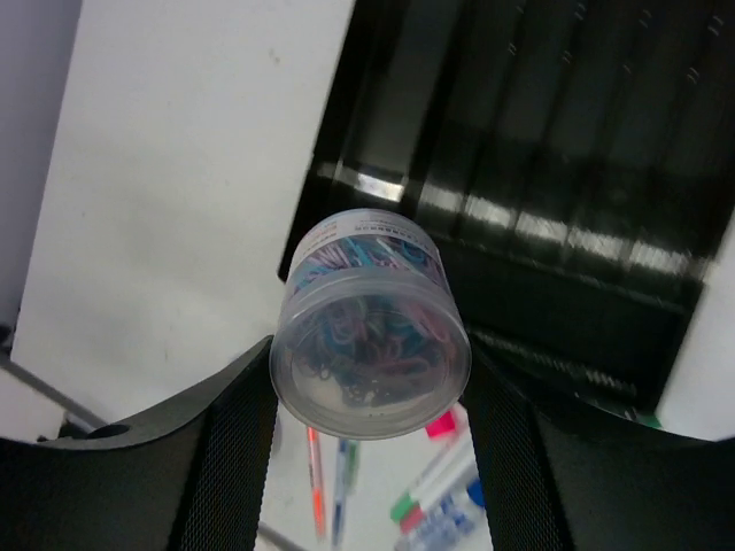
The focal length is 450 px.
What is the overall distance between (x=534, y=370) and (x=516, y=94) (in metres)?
0.22

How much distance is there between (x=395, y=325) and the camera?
12.3 cm

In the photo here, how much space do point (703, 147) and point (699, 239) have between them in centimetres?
6.4

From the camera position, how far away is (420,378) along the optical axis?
0.13m

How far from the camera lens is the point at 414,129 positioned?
389mm

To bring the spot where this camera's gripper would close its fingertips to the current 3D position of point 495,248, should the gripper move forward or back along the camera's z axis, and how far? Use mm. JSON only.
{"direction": "forward", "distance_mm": 216}

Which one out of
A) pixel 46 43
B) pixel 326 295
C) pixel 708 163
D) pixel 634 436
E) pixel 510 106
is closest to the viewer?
pixel 634 436

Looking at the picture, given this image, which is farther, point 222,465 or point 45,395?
point 45,395

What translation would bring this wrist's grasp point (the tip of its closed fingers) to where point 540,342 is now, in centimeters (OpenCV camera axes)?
(13.1, 2.9, 20.7)

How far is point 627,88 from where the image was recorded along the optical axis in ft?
1.08

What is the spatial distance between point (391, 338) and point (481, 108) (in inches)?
11.83

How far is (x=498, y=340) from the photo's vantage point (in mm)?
368

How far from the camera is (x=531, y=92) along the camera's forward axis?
354 millimetres

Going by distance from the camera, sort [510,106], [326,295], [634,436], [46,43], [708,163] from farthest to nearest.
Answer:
1. [46,43]
2. [510,106]
3. [708,163]
4. [326,295]
5. [634,436]

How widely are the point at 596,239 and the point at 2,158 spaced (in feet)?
2.30

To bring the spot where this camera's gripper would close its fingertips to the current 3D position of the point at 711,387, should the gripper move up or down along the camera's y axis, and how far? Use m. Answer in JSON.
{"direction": "down", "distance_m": 0.057}

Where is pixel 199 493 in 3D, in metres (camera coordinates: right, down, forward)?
(-0.028, 0.034, 0.072)

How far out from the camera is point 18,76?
562 millimetres

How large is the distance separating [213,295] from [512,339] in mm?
311

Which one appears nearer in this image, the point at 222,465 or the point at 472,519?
the point at 222,465

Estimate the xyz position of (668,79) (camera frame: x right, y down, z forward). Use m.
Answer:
(0.209, -0.146, 0.320)

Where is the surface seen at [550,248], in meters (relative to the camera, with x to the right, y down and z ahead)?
(0.135, -0.027, 0.350)

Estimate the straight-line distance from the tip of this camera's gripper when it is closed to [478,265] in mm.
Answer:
239

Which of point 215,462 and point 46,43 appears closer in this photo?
point 215,462

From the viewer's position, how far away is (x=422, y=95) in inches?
15.20

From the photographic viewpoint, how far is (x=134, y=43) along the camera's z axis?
520 millimetres

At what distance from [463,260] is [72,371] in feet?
1.69
